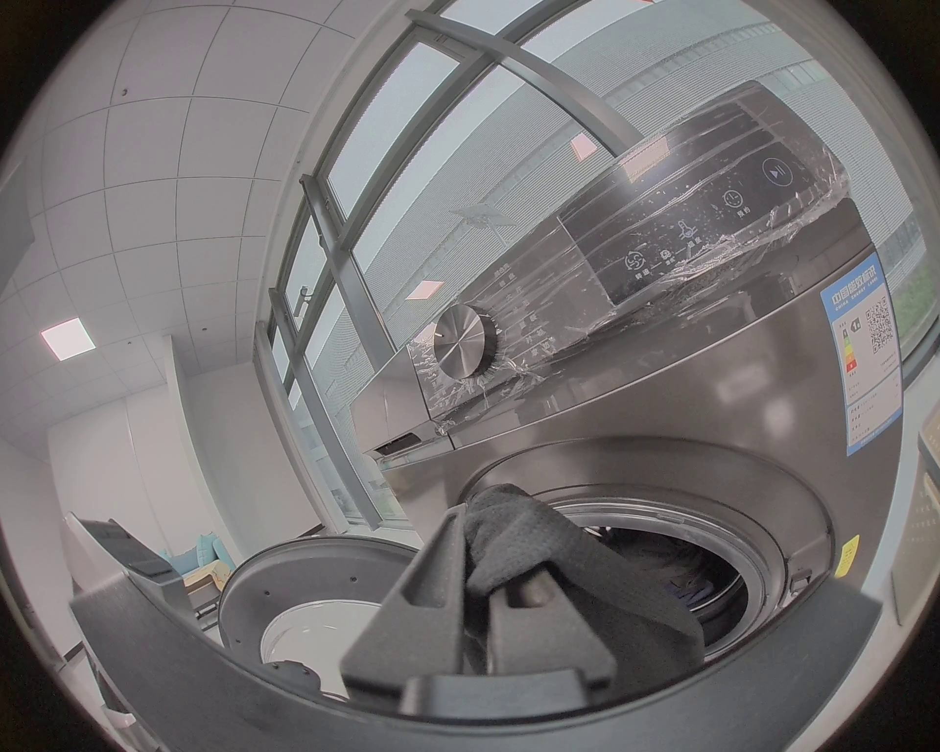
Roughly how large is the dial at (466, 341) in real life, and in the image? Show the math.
Real size ≈ 6.0 cm
Edge pixels: (466, 303), (466, 378)
Apparent size = 378 - 303 = 75 px
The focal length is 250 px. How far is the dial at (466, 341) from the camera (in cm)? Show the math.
Depth = focal length · real size / apparent size = 250 · 6.0 / 75 = 20.0 cm
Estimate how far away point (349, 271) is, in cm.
150.1
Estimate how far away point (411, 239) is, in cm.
121.7
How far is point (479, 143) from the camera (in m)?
0.854
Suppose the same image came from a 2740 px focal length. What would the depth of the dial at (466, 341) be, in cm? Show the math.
Depth = focal length · real size / apparent size = 2740 · 6.0 / 75 = 219.2 cm
